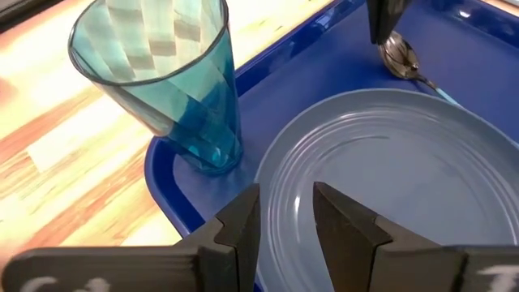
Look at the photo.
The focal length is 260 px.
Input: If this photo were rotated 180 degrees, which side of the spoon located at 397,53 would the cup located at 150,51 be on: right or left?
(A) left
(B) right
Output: B
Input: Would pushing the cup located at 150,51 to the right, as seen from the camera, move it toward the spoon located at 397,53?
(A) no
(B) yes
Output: B
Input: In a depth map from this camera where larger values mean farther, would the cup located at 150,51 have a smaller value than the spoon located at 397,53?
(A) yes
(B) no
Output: A
